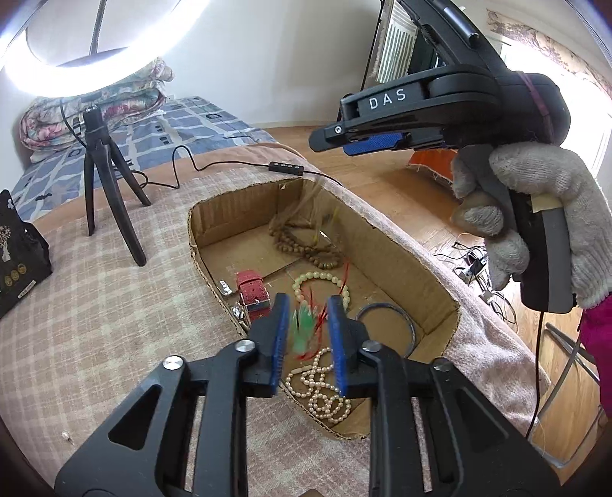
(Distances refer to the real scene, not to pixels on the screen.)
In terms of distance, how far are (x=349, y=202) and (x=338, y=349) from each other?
1.129 feet

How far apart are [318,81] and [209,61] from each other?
916mm

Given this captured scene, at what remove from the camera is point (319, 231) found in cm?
31.6

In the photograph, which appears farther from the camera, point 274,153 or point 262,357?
point 274,153

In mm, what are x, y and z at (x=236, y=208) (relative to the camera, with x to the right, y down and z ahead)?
(-83, -40, 273)

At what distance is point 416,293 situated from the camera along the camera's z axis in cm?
22.8

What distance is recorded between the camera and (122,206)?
21.6 centimetres

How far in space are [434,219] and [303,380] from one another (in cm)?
115.0

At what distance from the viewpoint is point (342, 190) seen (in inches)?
16.60

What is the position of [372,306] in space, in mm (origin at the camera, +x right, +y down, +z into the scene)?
(70, 69, 238)

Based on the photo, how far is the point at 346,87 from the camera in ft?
5.95

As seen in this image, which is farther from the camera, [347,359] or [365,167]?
[365,167]

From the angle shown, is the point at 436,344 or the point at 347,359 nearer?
the point at 347,359

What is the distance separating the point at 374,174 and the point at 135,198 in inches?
49.93

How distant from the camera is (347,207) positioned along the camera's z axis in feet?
0.90

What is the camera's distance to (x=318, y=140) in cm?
17.1

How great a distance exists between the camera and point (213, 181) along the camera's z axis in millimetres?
386

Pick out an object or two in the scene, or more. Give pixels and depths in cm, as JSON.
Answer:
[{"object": "cardboard box", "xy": [428, 275], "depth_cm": 21.3}]
